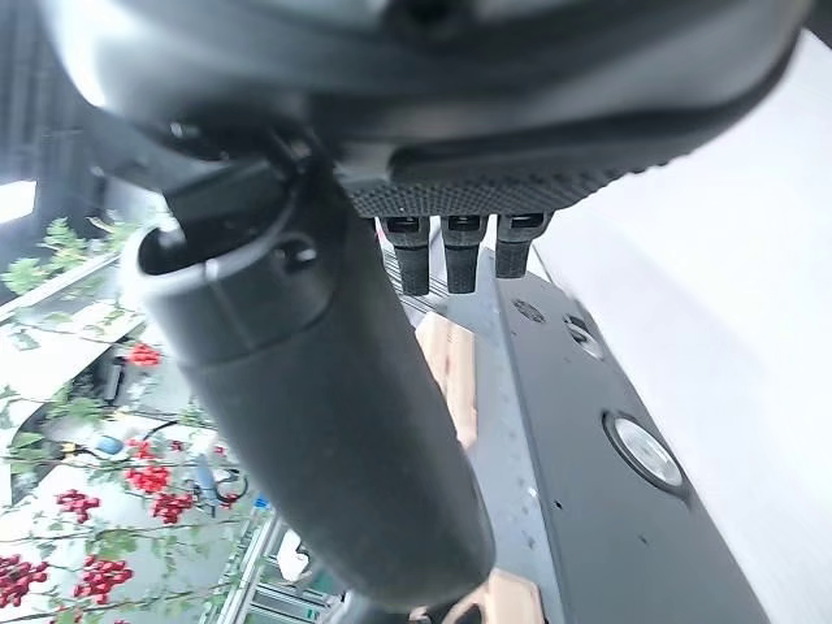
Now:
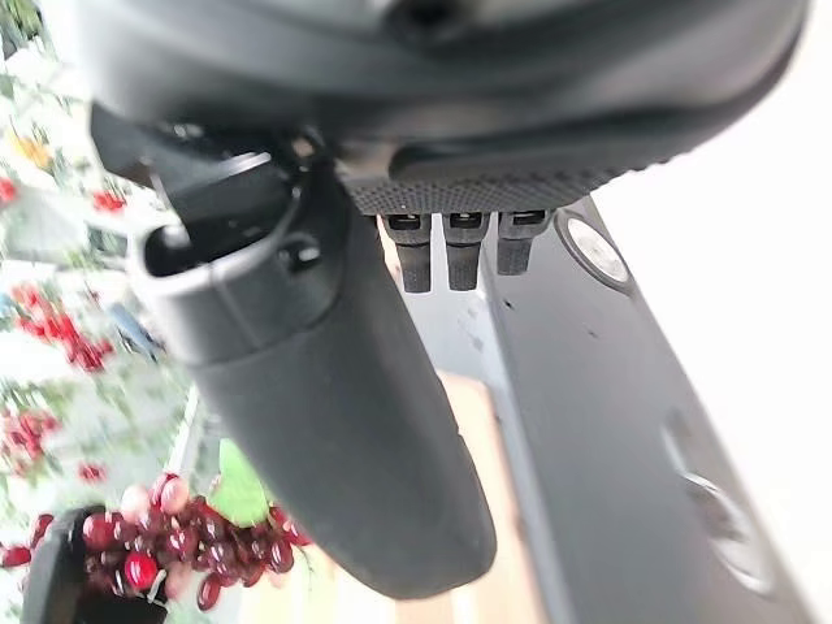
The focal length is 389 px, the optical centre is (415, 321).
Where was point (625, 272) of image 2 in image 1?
[678, 472]
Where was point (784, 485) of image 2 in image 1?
out of view
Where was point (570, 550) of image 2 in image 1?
out of view
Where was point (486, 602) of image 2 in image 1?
out of view
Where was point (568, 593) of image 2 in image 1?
out of view
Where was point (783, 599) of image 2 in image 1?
out of view
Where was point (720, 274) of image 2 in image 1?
[770, 485]
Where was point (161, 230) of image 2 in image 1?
on the gripper
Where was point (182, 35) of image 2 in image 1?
on the gripper
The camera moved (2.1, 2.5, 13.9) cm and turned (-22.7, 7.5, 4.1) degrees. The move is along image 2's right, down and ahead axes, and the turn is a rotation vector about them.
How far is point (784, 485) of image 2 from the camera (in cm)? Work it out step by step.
Match in image 1: out of view, so can't triangulate
Depth by eye ≈ 47.9 cm
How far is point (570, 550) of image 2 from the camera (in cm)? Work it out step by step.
Match in image 1: out of view, so can't triangulate
Depth by eye ≈ 32.1 cm
